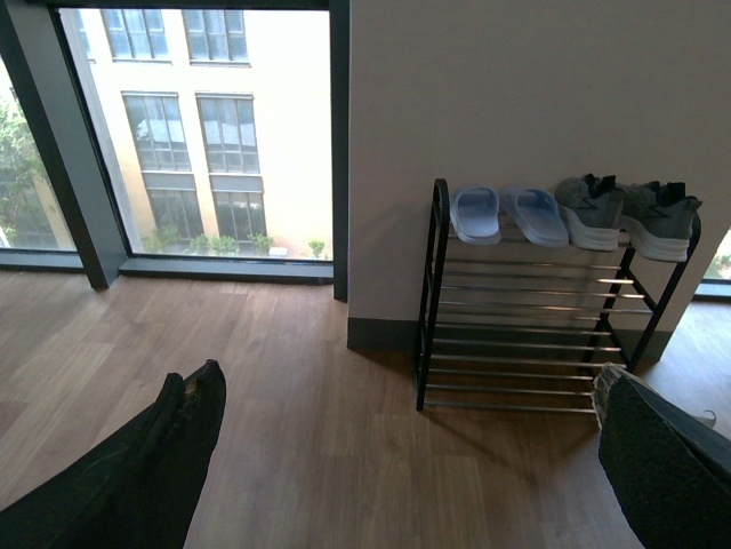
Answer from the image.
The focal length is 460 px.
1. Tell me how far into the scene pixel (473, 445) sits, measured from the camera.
100 cm
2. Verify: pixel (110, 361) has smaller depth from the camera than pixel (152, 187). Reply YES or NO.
YES
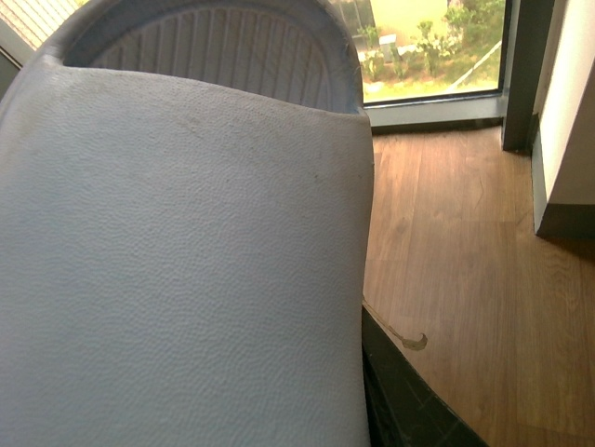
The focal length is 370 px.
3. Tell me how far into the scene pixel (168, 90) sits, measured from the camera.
7 cm
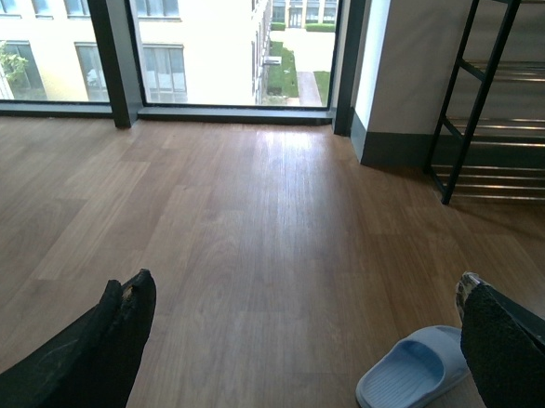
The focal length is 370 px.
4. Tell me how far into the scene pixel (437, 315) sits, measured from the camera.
68 cm
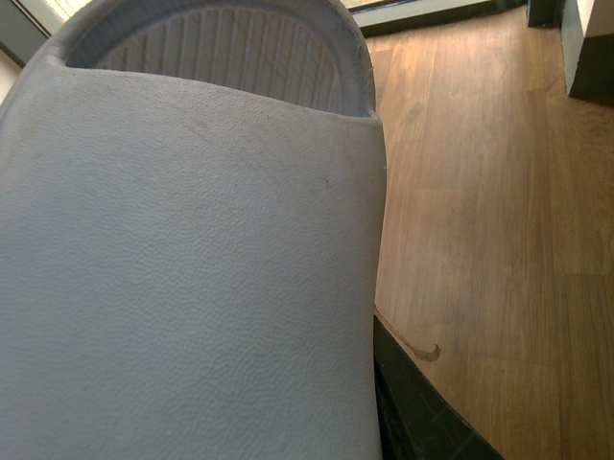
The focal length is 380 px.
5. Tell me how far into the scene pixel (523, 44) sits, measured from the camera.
74 cm
